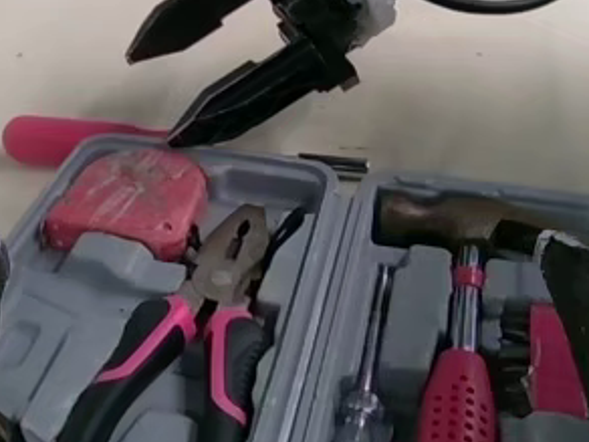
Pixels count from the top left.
the pliers at (158, 362) distance to camera	257 mm
the hammer at (454, 362) distance to camera	259 mm
point (335, 390) distance to camera	253 mm
point (5, 174) distance to camera	371 mm
point (265, 334) distance to camera	268 mm
point (358, 370) distance to camera	262 mm
point (295, 136) range from camera	391 mm
point (243, 120) or point (485, 354) farther away	point (243, 120)
